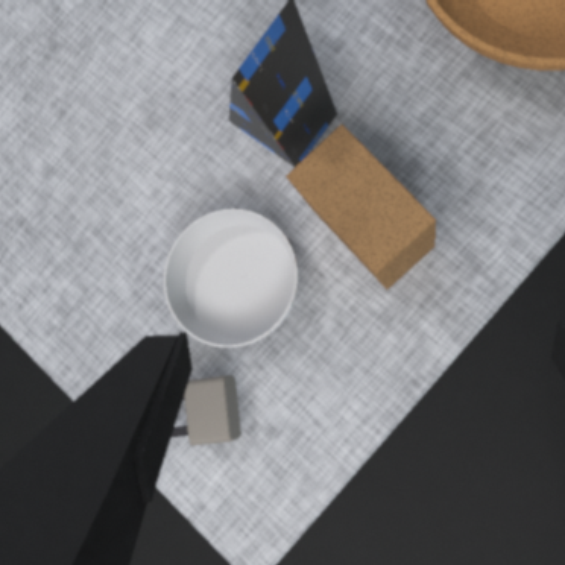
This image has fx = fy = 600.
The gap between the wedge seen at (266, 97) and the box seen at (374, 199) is 0.028 meters.
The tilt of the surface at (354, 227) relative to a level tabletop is 0 degrees.
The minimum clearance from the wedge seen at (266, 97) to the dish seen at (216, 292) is 0.040 meters.
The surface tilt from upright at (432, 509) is 90 degrees.
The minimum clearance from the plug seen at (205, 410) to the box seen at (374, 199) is 0.108 meters.
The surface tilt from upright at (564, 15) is 90 degrees.
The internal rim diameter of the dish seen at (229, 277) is 0.083 meters.
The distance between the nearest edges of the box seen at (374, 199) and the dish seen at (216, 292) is 0.023 meters.
